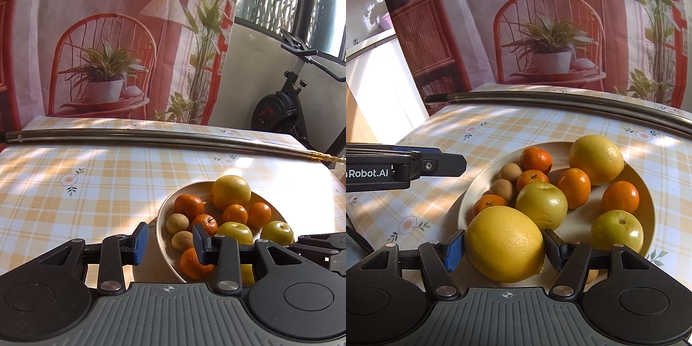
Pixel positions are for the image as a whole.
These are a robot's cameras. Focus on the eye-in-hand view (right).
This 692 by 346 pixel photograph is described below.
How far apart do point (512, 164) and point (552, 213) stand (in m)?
0.096

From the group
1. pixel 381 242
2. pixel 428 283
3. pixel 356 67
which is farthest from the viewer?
pixel 356 67

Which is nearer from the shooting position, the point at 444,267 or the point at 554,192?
the point at 444,267

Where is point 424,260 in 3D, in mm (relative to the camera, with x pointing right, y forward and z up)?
(-39, 70, -36)

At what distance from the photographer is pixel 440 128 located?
16.62 inches

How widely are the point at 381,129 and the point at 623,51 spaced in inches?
52.61

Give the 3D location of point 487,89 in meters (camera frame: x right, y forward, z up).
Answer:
(-0.094, 0.581, 0.263)

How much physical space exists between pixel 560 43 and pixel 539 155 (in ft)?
1.932

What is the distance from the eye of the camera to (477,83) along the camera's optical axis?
2.230ft

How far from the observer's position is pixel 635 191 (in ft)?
0.553

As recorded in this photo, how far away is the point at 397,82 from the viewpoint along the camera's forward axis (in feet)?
3.288

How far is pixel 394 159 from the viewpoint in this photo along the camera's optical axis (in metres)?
0.095

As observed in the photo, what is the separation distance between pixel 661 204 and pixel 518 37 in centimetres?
65.8

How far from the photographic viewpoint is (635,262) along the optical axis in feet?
0.231

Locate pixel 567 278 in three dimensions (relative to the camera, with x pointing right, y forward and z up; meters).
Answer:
(0.018, 0.063, -0.038)

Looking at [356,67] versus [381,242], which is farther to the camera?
[356,67]

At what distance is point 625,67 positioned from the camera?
2.135 feet

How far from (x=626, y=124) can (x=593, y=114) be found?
6.7cm

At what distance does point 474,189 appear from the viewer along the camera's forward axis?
0.222 metres

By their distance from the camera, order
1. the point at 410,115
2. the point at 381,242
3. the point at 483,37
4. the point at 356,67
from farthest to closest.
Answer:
the point at 410,115, the point at 356,67, the point at 483,37, the point at 381,242

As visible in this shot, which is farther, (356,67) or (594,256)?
(356,67)

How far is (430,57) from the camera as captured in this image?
0.579 meters

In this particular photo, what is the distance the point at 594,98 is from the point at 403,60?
1.247 m
